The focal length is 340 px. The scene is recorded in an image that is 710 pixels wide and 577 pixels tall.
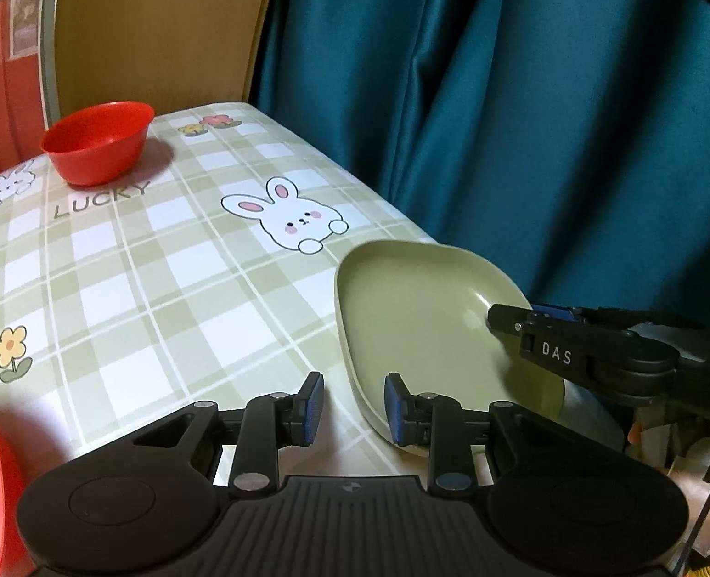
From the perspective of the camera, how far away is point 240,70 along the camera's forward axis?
16.44 inches

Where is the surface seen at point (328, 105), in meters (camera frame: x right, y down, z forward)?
(-0.037, -0.250, 0.419)

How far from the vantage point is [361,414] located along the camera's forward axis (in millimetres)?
170

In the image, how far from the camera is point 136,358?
16.5 centimetres

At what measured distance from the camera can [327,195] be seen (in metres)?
0.356

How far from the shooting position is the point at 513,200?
31.6cm

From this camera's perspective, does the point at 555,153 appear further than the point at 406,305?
Yes

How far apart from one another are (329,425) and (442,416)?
95 millimetres

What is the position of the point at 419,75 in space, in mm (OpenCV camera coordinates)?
(76, -252, 342)

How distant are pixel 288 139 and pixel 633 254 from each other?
0.430m

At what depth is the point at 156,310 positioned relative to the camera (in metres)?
0.196

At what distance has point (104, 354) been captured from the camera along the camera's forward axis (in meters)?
0.160

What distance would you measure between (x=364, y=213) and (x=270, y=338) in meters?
0.194

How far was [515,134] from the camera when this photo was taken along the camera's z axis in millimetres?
288

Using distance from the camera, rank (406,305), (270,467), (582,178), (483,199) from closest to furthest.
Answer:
1. (270,467)
2. (406,305)
3. (582,178)
4. (483,199)

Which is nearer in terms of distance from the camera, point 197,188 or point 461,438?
point 461,438

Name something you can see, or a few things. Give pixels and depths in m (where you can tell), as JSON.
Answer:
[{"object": "wooden panel", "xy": [152, 44], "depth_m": 0.285}, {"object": "teal curtain", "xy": [520, 127], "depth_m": 0.283}, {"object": "table", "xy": [152, 287], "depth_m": 0.210}, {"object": "pale green square plate", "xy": [419, 310], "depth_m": 0.206}, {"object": "red bowl", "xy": [99, 143]}]

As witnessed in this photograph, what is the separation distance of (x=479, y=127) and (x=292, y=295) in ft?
0.849
